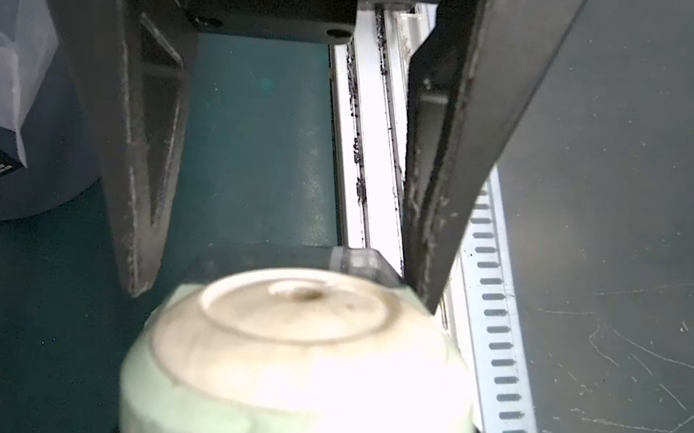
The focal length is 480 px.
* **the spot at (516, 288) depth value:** 39.3 cm
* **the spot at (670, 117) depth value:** 45.6 cm
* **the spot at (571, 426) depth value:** 37.7 cm
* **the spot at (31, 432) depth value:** 30.8 cm
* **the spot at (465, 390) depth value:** 7.4 cm
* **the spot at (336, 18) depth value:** 13.5 cm
